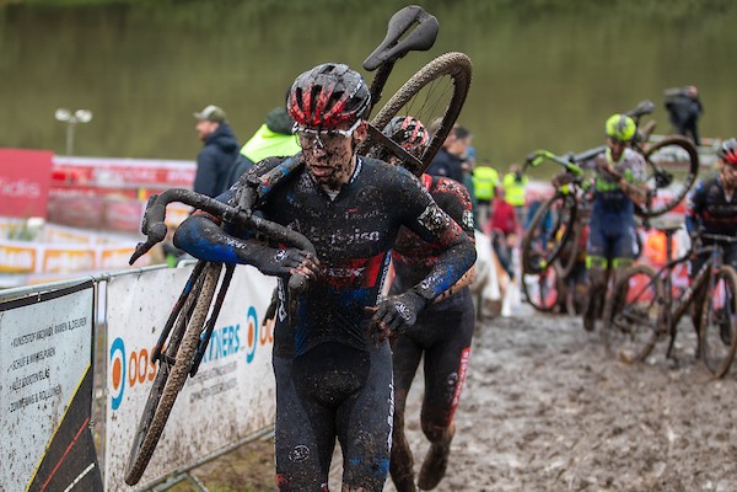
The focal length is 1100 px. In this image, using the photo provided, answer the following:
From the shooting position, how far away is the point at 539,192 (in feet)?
69.5

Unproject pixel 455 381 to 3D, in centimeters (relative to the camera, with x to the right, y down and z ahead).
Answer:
(51, 80, 646)

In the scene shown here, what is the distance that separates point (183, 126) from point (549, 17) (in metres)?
27.3

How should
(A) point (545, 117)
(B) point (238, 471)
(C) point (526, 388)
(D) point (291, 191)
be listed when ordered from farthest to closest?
(A) point (545, 117) → (C) point (526, 388) → (B) point (238, 471) → (D) point (291, 191)

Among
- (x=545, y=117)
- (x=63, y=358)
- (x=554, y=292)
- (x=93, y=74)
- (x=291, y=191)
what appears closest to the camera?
(x=291, y=191)

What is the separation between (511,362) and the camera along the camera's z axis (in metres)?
11.3

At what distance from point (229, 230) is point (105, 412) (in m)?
2.07

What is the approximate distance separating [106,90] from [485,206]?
131 feet

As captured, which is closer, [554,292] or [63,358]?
[63,358]

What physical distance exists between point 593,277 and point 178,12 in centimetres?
6620

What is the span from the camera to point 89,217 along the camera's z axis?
18156 millimetres

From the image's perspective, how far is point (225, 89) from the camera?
55219 mm

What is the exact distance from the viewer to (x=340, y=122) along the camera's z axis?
4.21 m

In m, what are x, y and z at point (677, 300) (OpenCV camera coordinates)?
(3.07, 0.54, 10.96)

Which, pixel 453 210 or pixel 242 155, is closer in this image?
pixel 453 210

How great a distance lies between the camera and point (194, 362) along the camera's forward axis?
4.39 m

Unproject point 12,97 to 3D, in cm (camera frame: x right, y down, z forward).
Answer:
(-1746, -727, 5406)

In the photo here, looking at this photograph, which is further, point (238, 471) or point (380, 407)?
point (238, 471)

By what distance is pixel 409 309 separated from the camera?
4289mm

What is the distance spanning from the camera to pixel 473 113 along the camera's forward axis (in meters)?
49.4

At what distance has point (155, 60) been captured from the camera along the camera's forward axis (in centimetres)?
6300

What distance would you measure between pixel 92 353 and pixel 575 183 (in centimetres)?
798

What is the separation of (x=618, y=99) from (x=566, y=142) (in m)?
6.64
